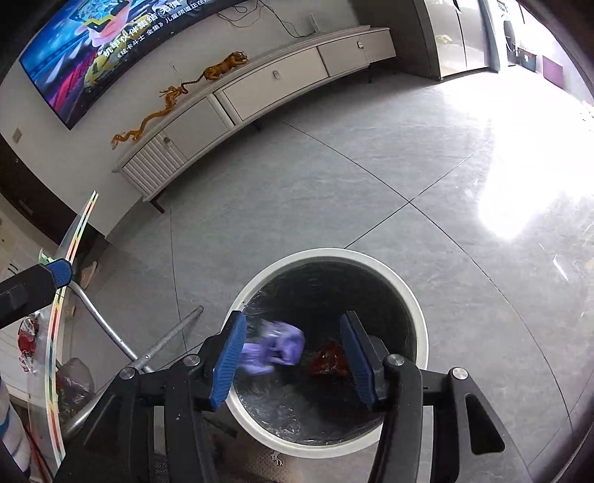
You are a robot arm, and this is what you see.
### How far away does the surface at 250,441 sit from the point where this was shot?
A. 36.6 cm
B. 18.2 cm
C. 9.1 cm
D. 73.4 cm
A. 36.6 cm

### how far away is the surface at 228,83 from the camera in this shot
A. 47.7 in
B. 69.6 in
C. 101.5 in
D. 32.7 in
D. 32.7 in

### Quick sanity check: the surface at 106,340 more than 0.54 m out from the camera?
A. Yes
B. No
A. Yes

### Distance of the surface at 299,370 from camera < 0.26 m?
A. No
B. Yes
A. No

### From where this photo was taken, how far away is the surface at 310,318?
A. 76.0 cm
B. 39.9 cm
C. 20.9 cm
B. 39.9 cm

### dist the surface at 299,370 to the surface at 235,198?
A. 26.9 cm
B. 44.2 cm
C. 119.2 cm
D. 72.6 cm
D. 72.6 cm

